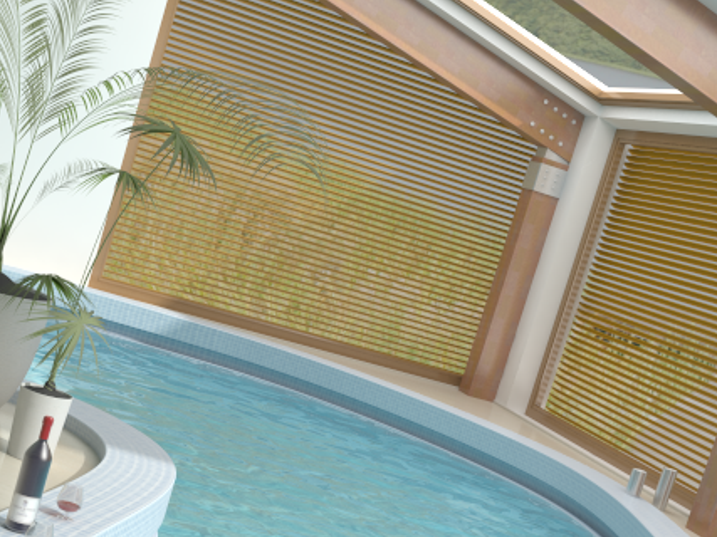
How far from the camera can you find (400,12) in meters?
14.6

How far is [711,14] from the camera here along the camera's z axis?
1004cm

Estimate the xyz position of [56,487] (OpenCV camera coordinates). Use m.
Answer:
(-1.33, 0.96, 6.49)

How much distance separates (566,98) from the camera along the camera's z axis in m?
15.0

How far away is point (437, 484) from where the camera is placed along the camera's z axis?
11047 millimetres

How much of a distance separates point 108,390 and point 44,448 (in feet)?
18.1

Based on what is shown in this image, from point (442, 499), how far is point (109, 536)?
4950mm

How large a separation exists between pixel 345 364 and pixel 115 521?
29.0 feet

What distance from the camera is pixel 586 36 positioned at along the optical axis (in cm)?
2055

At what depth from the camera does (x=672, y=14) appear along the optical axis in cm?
996

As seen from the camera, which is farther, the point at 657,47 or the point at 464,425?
the point at 464,425

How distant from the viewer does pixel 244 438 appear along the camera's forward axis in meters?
10.5

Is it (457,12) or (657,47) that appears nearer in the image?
(657,47)

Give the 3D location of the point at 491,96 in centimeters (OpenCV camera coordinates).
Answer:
(131, -169, 1496)

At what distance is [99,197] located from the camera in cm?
1436

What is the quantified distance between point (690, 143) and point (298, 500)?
6171 mm

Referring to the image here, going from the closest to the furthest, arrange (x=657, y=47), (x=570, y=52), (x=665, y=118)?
(x=657, y=47) → (x=665, y=118) → (x=570, y=52)

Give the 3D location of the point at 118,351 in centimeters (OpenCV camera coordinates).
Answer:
(-208, 72, 1286)

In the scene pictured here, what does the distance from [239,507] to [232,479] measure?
72 cm

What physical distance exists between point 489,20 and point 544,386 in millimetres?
3647

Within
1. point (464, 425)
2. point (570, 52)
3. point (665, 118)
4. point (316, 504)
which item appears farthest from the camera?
point (570, 52)

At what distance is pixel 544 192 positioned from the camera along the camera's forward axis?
15239mm
